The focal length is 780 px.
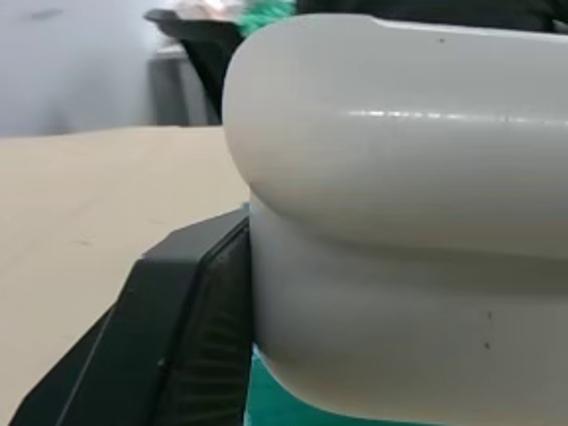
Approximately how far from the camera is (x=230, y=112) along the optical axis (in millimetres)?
82

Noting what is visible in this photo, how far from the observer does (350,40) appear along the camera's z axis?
8.0cm

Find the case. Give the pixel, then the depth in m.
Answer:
[488, 244], 0.077 m

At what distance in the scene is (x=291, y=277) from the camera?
0.088 m

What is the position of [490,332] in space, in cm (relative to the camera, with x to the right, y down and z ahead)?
(2.3, 1.4, 8.4)

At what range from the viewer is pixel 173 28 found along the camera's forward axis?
1.060 m

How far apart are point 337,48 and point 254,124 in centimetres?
1.2

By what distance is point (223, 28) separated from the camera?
0.994 metres

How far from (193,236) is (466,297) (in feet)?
0.103

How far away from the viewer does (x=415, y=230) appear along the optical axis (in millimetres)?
77

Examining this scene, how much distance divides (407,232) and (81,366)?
3.3 cm

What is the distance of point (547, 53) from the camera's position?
0.077 metres

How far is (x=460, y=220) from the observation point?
75mm

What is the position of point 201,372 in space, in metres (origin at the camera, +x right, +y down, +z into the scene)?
(-0.008, 0.015, 0.074)
